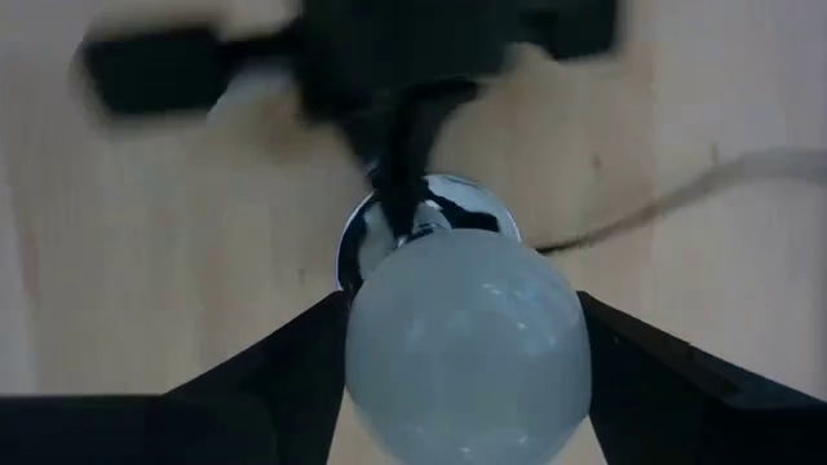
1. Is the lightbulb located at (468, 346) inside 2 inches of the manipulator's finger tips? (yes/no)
yes
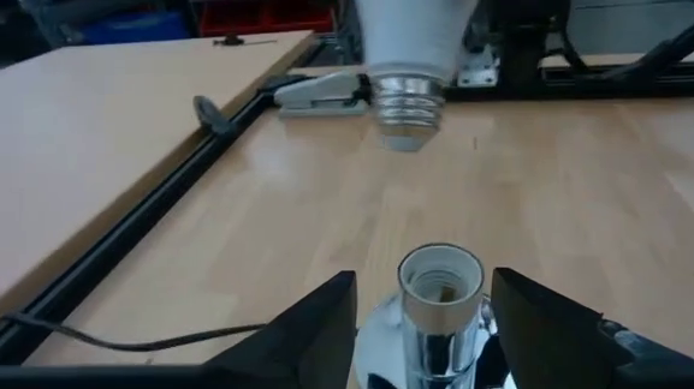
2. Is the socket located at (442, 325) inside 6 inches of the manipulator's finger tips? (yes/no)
yes
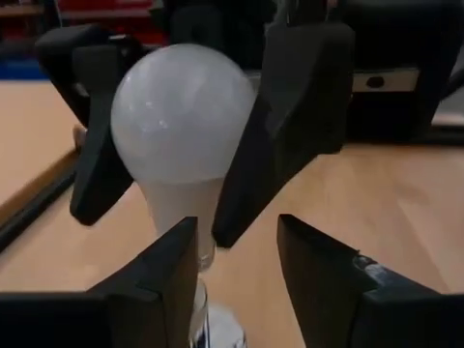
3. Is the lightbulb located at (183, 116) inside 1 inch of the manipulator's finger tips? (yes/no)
no
